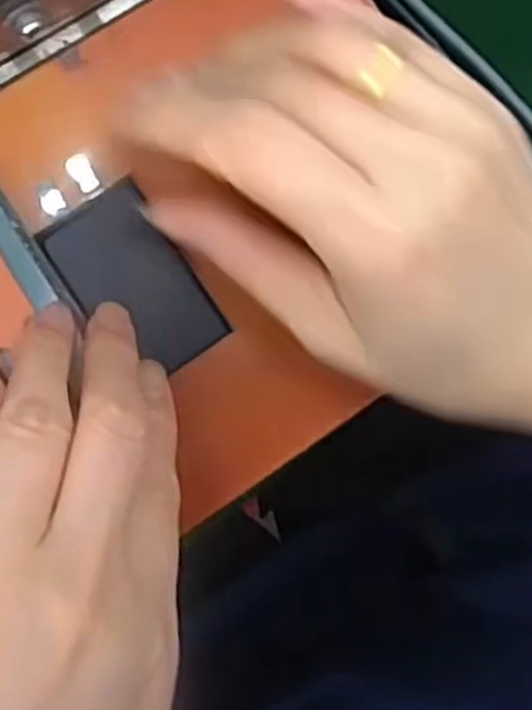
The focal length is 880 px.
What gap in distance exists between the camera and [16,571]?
0.603 ft

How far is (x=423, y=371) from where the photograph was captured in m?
0.225

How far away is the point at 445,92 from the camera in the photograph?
212 mm

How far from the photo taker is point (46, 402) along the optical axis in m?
0.212

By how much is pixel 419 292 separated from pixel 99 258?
0.331 feet

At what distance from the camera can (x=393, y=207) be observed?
194 mm

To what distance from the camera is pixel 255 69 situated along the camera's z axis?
0.207 m

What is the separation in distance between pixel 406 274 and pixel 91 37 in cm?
12.8

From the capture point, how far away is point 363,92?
0.677 ft

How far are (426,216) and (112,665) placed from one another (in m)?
0.113

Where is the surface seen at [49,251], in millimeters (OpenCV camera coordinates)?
(-63, -31, 253)

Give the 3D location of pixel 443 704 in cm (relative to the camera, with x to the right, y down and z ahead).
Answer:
(5.2, 10.1, 29.5)

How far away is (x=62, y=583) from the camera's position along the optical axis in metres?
0.184

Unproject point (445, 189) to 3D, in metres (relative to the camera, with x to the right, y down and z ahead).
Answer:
(0.040, -0.037, 0.197)

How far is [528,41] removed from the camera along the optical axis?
0.401 meters
